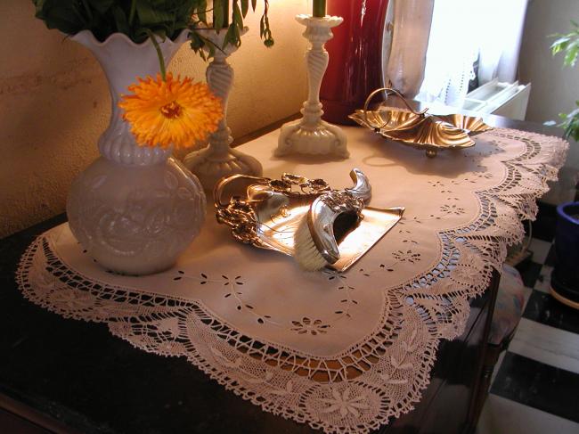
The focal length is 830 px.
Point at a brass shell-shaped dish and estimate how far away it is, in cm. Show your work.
Position in the image: (420, 126)
Edges: (351, 115), (488, 129)
Size in pixels = √((488 - 351)² + (129 - 115)²) = 138 px
True size ≈ 19.5 cm
Depth = focal length × true size / size in pixels = 830 × 19.5 / 138 = 117.3 cm
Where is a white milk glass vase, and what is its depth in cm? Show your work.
Position in the image: (133, 176)
Edges: (122, 34), (140, 273)
Size in pixels = √((140 - 122)² + (273 - 34)²) = 240 px
True size ≈ 23.4 cm
Depth = focal length × true size / size in pixels = 830 × 23.4 / 240 = 80.9 cm
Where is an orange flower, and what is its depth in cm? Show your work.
Position in the image: (171, 111)
Edges: (118, 105), (223, 115)
Size in pixels = √((223 - 118)² + (115 - 105)²) = 105 px
True size ≈ 9.4 cm
Depth = focal length × true size / size in pixels = 830 × 9.4 / 105 = 74.3 cm
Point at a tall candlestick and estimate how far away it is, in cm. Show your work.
Position in the image: (312, 110)
Edges: (310, 154), (319, 17)
Size in pixels = √((319 - 310)² + (154 - 17)²) = 137 px
True size ≈ 18.5 cm
Depth = focal length × true size / size in pixels = 830 × 18.5 / 137 = 112.1 cm
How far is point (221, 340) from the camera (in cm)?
77.0
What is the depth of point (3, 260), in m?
0.867
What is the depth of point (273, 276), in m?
0.849
